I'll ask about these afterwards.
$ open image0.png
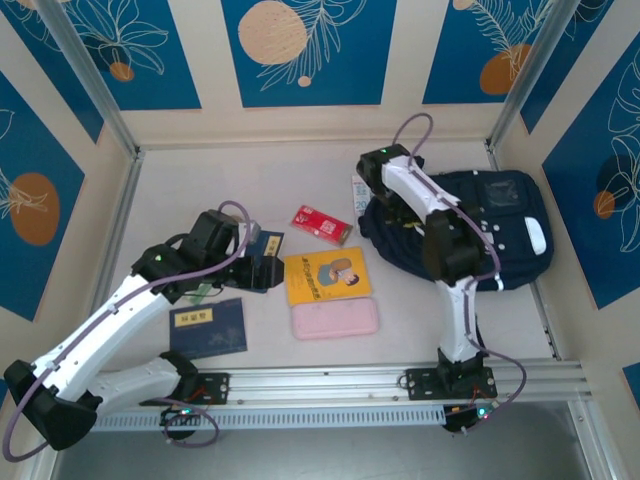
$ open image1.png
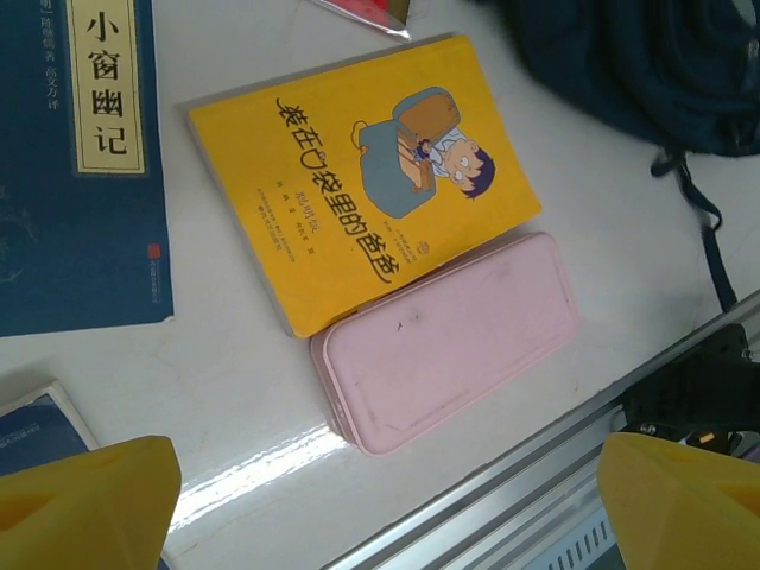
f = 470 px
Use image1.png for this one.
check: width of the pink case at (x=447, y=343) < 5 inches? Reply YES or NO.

YES

